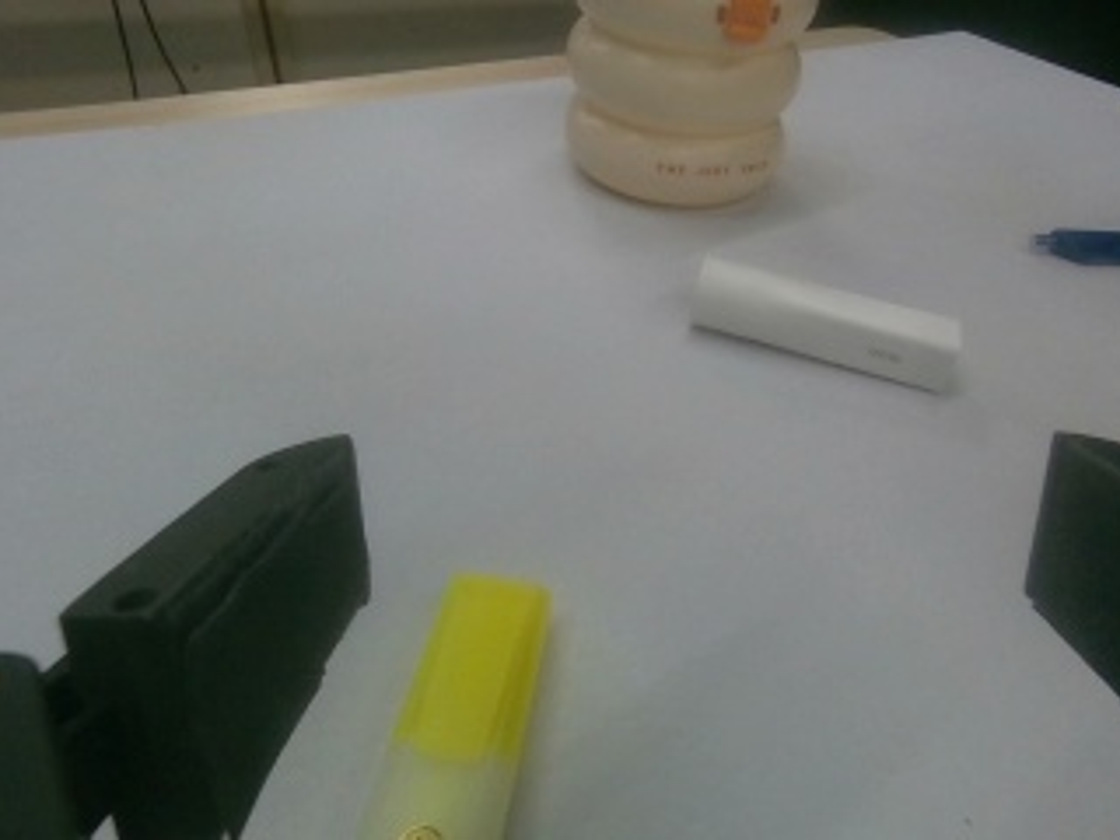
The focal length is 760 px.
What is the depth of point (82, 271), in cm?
26.5
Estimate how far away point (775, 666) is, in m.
0.174
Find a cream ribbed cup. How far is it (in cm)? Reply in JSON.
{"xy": [684, 106], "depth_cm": 30.4}
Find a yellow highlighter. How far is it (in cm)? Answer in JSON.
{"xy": [467, 719], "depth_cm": 14.3}
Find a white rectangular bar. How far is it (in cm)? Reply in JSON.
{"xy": [827, 323], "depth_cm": 25.2}
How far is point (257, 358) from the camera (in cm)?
23.9
